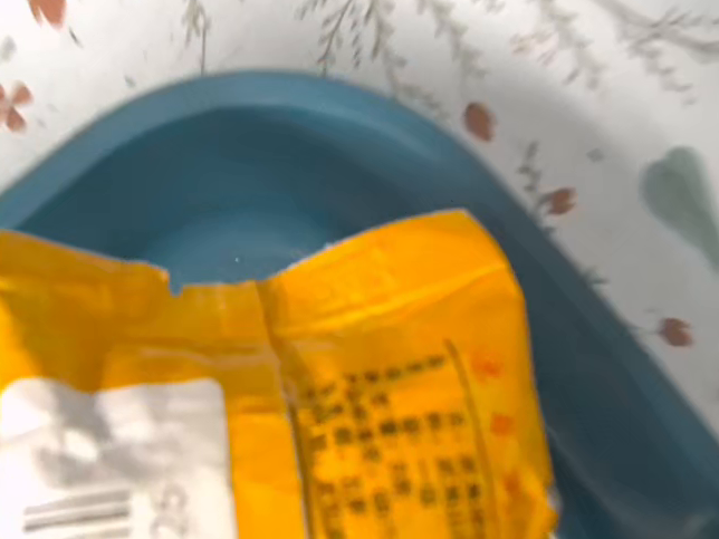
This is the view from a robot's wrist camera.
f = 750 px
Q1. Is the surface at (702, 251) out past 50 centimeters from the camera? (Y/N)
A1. N.

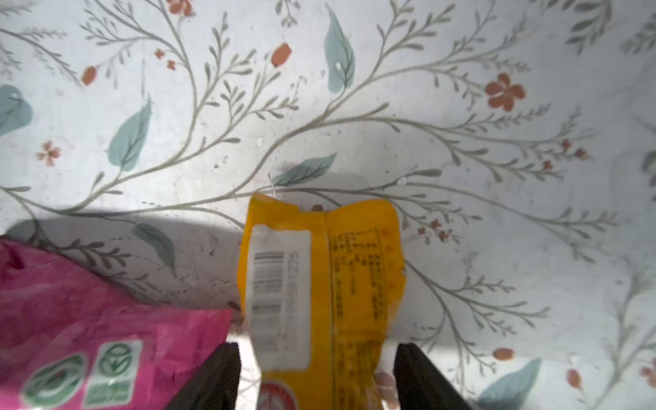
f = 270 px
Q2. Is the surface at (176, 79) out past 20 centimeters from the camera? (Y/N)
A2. N.

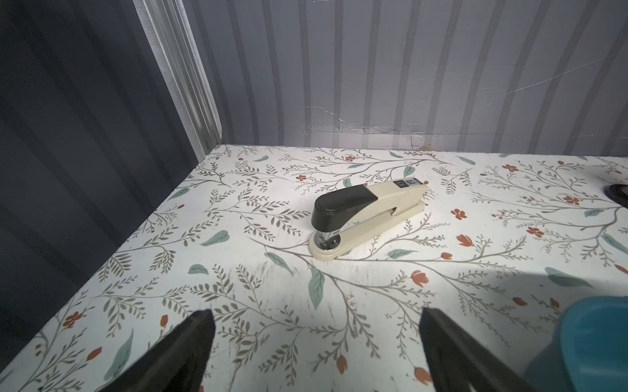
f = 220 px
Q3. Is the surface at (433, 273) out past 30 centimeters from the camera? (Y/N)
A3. N.

